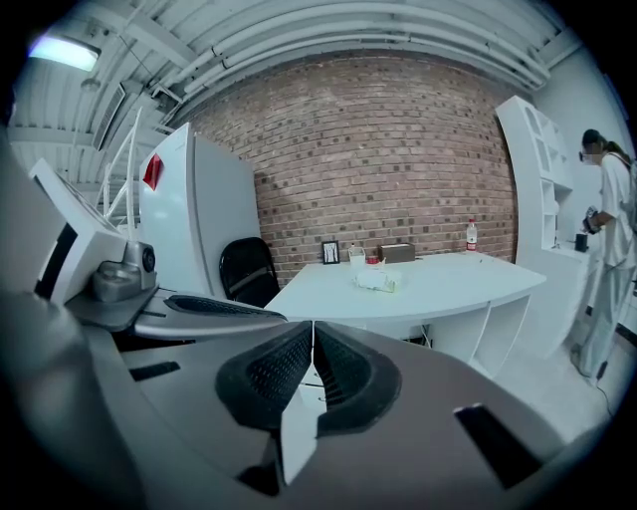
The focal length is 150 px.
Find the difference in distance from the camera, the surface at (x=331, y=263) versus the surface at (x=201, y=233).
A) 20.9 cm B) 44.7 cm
B
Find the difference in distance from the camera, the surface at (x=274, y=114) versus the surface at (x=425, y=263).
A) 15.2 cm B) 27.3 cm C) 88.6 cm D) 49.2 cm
A
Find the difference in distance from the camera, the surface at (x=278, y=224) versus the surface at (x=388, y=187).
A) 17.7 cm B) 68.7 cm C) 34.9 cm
A
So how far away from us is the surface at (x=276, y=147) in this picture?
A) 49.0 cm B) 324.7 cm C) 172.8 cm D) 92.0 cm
D
